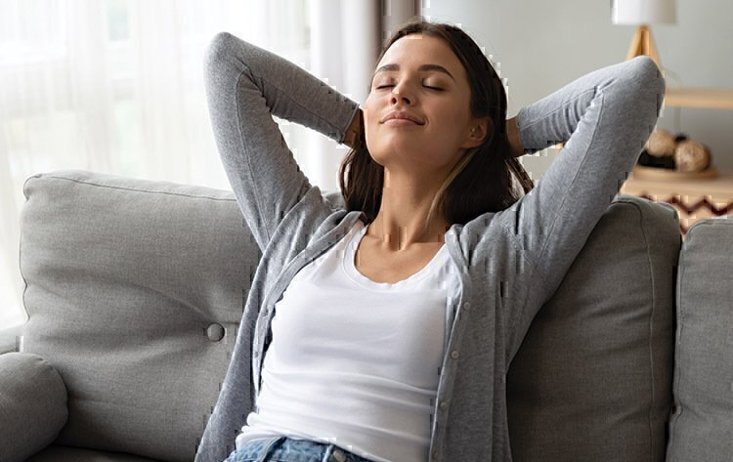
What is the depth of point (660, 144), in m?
3.334
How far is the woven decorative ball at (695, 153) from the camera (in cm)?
330.7
